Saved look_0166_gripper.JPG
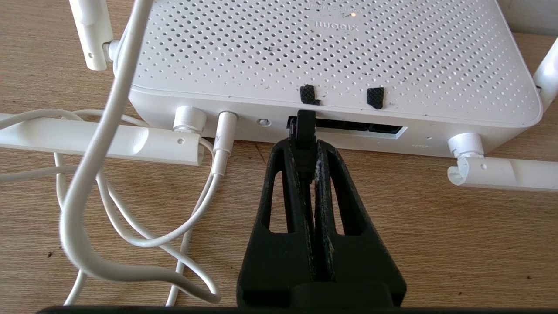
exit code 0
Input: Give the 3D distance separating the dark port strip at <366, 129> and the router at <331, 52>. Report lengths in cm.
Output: about 4.1 cm
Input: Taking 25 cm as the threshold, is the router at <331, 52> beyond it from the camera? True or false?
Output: false
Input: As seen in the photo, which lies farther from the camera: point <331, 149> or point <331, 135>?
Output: point <331, 135>
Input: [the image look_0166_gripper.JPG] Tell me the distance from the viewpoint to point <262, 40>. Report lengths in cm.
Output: about 13.6 cm
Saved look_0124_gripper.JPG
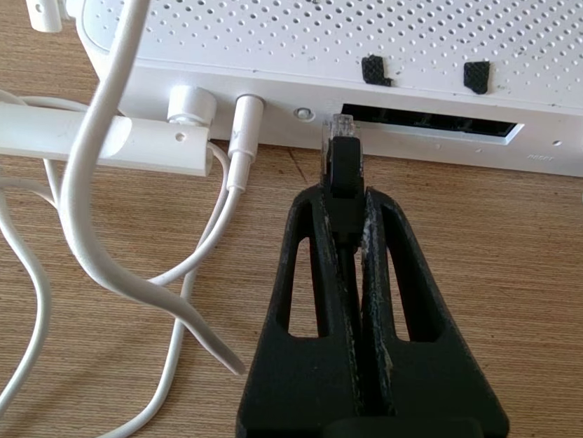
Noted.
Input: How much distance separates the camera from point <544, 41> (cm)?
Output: about 13.9 cm
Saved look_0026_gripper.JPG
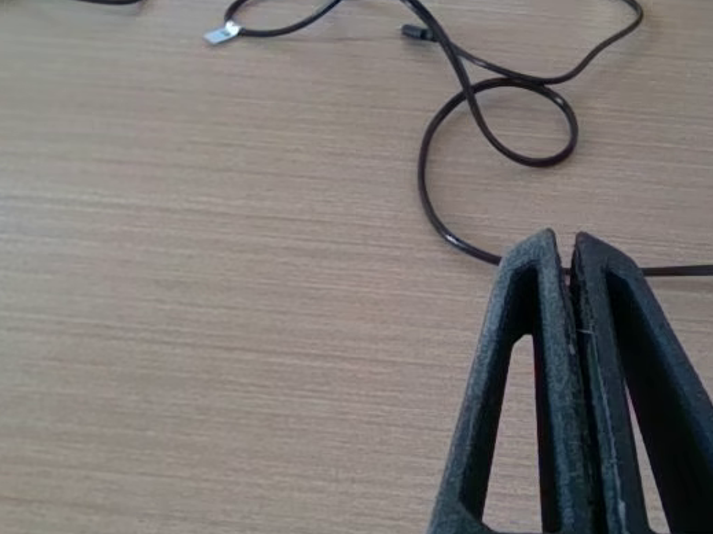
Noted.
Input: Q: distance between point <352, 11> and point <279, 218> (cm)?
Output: about 15.7 cm
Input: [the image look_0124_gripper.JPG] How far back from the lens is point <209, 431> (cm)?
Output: about 12.4 cm
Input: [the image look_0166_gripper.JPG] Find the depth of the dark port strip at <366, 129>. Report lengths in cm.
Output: about 14.2 cm
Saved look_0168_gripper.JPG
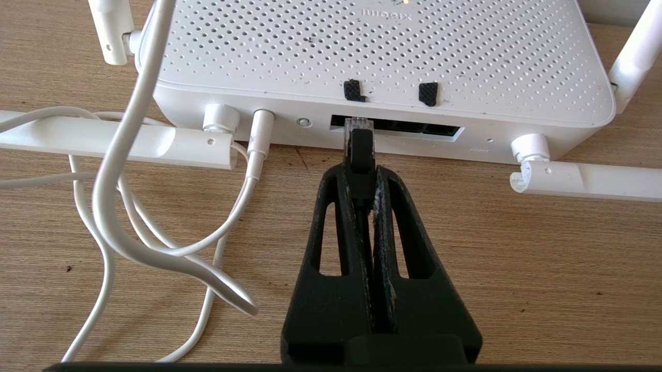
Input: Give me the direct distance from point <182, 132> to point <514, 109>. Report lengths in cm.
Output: about 13.3 cm
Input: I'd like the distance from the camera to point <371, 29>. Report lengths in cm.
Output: about 14.7 cm
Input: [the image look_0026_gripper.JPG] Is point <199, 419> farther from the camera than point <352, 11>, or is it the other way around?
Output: point <352, 11>
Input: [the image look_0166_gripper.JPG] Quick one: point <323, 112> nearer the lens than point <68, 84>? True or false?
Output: true
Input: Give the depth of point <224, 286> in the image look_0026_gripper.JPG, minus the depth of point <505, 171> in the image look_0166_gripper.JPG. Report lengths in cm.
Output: 23.8 cm
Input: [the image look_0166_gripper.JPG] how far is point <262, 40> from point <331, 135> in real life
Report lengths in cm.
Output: about 5.8 cm
